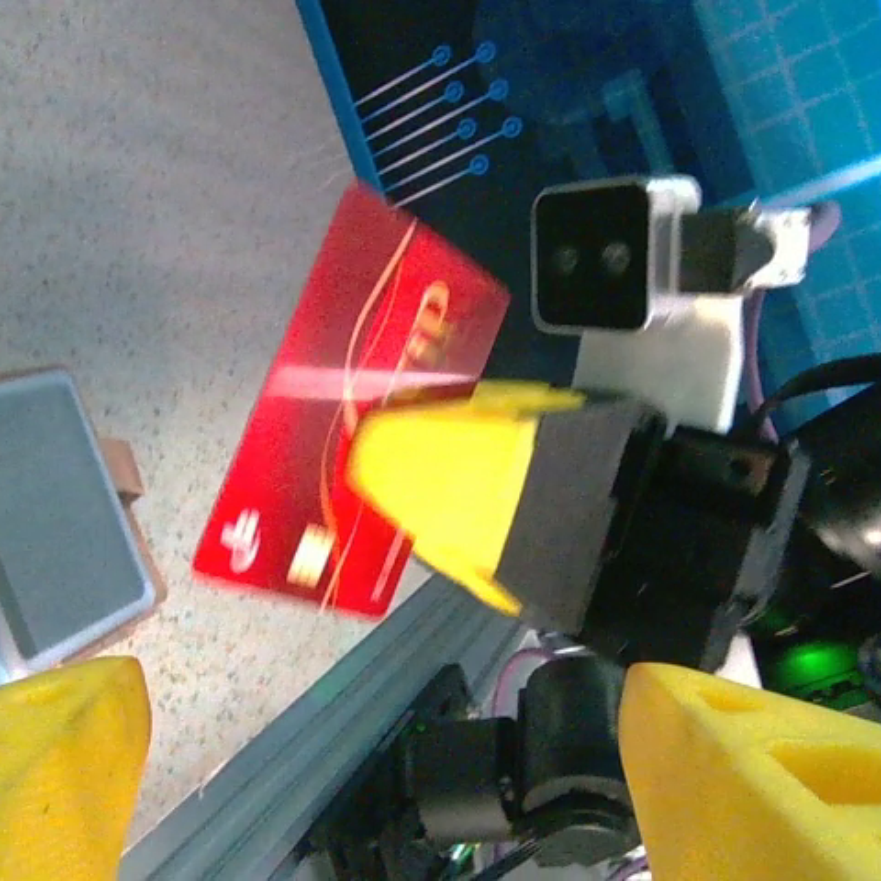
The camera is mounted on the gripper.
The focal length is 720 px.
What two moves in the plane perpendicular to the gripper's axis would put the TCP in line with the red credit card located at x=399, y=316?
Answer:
Shift 0.003 m to the right and 0.026 m up.
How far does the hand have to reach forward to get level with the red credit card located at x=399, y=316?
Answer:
About 0.084 m along the axis.
